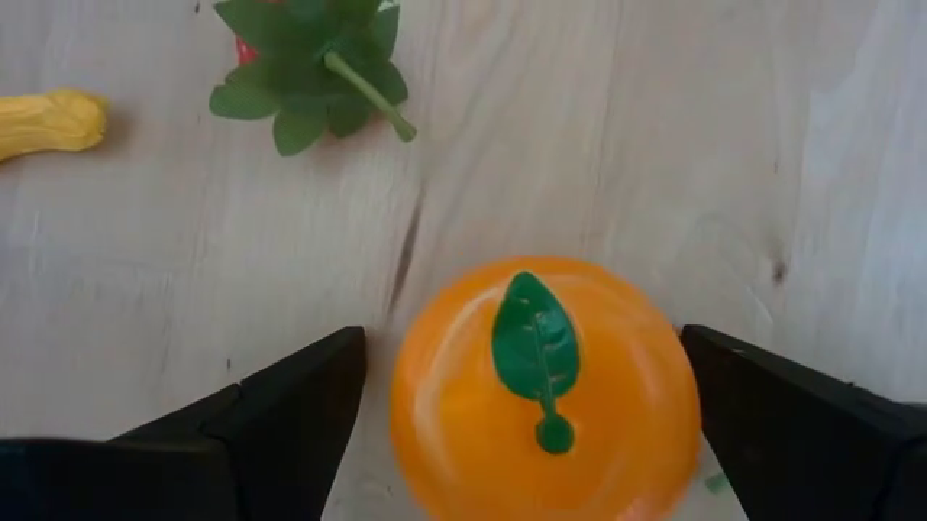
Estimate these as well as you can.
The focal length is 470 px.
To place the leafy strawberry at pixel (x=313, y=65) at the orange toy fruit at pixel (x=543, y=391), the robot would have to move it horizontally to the right in the image.
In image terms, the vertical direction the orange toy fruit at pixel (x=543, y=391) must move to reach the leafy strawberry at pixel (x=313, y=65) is up.
